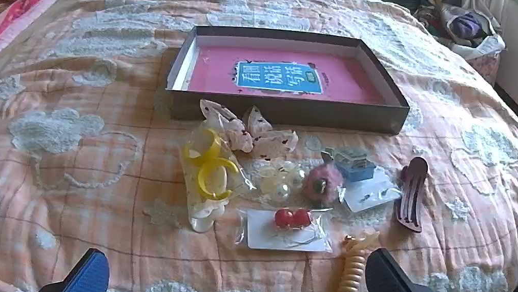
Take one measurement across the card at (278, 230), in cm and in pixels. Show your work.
True span ≈ 6.7 cm
Opposite edges: (247, 229), (322, 232)
Apparent span = √((322 − 247)² + (232 − 229)²) = 75 px
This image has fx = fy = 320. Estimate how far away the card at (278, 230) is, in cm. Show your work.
Distance from the camera = focal length × true span / apparent span = 320 × 6.7 / 75 = 28.6 cm
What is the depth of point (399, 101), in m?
0.38
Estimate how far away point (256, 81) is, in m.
0.43
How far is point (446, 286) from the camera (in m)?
0.25
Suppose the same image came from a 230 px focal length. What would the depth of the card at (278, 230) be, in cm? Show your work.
Distance from the camera = focal length × true span / apparent span = 230 × 6.7 / 75 = 20.5 cm
